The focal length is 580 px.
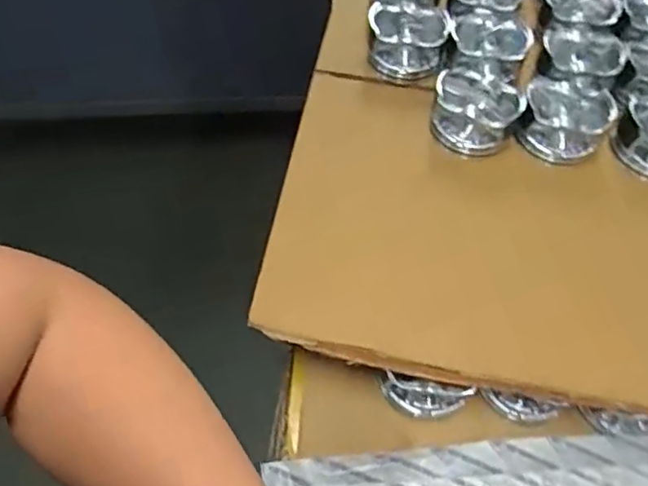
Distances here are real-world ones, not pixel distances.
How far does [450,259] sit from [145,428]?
407 millimetres

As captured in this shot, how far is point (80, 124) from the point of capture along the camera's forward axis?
1593mm

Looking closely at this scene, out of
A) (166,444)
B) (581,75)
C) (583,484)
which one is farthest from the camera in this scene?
(581,75)

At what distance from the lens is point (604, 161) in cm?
55.6

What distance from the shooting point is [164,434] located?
0.961ft

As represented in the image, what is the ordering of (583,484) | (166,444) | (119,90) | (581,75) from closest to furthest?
(166,444), (583,484), (581,75), (119,90)

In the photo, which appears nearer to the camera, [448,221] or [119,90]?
[448,221]

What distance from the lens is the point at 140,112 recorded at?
153.0cm

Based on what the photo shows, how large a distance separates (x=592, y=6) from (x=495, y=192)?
9.40 inches

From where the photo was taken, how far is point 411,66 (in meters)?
0.585

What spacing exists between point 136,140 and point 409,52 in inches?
47.61

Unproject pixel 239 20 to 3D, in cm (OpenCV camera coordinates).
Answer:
(-19.1, -50.6, 130.9)

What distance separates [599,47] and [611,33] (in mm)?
29

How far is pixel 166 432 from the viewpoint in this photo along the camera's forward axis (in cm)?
29.4

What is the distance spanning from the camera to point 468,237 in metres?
0.613

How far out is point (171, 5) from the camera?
1.279m

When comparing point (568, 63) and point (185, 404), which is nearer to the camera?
point (185, 404)

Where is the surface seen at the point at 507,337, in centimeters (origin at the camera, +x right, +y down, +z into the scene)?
(20.3, 10.4, 63.4)

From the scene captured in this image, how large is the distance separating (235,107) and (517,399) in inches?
48.27

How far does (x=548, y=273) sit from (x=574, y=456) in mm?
217

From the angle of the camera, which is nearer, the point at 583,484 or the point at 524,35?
the point at 583,484

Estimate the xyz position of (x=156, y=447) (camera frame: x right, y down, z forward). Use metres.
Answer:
(-0.081, 0.099, 0.290)

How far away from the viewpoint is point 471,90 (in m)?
0.541
